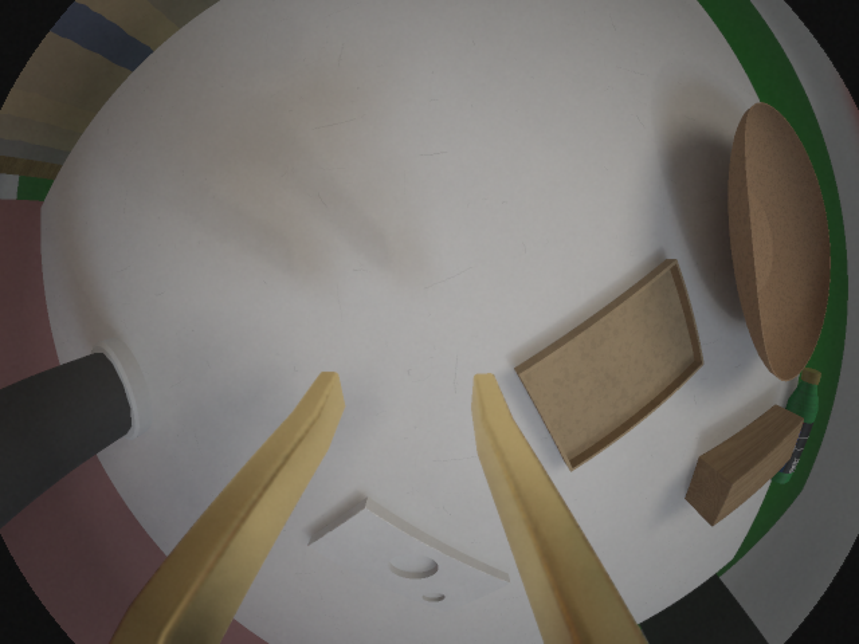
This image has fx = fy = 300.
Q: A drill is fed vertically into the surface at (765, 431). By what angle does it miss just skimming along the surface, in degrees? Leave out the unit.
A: 0
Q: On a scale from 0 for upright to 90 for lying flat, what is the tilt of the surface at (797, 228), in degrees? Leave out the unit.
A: 54
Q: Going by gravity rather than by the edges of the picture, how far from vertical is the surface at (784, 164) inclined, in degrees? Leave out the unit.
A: 48
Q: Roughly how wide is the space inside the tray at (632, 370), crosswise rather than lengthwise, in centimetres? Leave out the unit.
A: 8
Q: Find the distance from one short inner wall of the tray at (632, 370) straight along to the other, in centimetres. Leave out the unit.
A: 12
